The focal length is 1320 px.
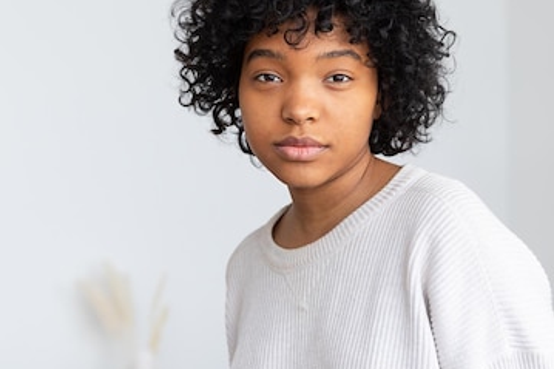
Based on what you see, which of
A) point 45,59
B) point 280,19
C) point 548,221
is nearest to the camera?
point 280,19

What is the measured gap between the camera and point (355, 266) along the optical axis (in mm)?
1302

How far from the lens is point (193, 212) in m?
4.39

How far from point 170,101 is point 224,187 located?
0.35m

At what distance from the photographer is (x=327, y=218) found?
136 cm

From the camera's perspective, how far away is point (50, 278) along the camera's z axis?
13.4 feet

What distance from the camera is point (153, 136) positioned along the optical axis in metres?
4.30

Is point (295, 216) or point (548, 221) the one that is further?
point (548, 221)

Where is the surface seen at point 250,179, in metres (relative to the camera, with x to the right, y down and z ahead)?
(-0.09, -0.02, 4.51)

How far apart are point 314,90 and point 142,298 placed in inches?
122

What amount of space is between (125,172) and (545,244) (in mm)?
1727

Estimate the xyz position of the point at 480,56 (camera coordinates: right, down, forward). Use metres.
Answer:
(0.79, -0.50, 5.15)

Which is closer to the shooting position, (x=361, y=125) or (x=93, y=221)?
(x=361, y=125)

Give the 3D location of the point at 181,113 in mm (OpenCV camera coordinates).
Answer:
(-316, -234, 4355)

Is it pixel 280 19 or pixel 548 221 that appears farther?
pixel 548 221

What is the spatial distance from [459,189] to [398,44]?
0.16 m

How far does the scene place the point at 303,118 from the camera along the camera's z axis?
125 centimetres

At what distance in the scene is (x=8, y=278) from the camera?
4.01 metres

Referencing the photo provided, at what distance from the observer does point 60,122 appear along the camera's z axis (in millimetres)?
4111

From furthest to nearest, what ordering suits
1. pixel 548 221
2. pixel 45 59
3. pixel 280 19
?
pixel 548 221 > pixel 45 59 > pixel 280 19

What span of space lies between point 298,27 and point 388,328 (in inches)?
11.9

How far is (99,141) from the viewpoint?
4.19 m

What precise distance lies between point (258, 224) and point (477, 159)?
1064 mm
